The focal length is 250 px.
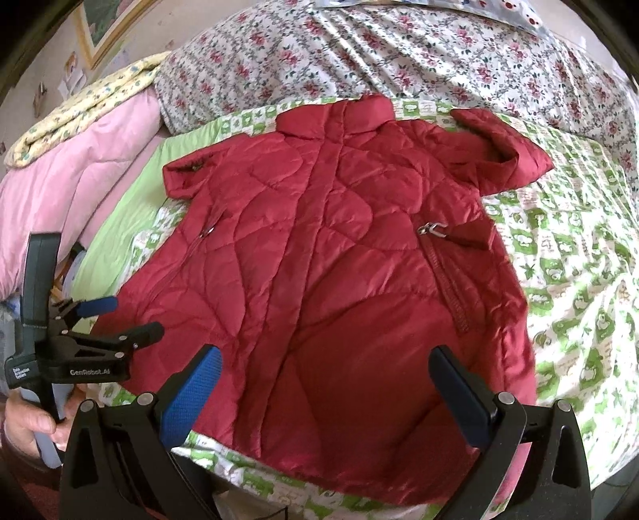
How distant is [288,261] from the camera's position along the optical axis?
0.907 feet

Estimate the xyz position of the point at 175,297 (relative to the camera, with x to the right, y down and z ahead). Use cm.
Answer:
(-19.0, 3.1, 27.5)

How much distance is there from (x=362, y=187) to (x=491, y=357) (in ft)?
0.880

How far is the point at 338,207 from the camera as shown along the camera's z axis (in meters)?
0.311

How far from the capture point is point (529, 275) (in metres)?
0.211

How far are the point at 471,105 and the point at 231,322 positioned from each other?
2.263ft

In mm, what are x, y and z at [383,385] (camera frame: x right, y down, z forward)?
(43, 80, 161)

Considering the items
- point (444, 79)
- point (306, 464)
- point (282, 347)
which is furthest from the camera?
point (444, 79)

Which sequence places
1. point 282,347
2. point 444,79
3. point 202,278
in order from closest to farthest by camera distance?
point 282,347, point 202,278, point 444,79

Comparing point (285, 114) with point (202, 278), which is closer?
point (202, 278)

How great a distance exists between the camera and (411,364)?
16.4 centimetres

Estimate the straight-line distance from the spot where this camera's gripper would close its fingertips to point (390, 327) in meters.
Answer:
0.084

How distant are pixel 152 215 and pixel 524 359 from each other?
28.15 inches

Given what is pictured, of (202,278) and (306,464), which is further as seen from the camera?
(202,278)

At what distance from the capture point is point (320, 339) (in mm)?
212

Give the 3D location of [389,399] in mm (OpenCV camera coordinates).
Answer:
(46, 88, 152)

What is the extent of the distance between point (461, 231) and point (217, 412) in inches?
12.07

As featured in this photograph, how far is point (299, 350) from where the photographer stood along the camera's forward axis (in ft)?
0.704

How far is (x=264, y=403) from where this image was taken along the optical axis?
192 millimetres

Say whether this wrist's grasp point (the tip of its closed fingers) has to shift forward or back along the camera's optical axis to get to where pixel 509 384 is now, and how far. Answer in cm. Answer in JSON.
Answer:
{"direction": "back", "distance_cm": 2.5}

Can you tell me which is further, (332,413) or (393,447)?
(332,413)

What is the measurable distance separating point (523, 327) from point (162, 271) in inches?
16.35

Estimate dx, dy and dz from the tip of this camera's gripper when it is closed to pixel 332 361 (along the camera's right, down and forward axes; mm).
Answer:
(6, 35, 64)

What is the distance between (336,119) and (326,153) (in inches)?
5.81

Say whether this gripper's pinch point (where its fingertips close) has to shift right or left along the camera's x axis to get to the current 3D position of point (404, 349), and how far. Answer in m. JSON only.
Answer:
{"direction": "right", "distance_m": 0.060}

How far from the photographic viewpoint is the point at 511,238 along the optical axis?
248mm

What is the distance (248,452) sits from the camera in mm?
175
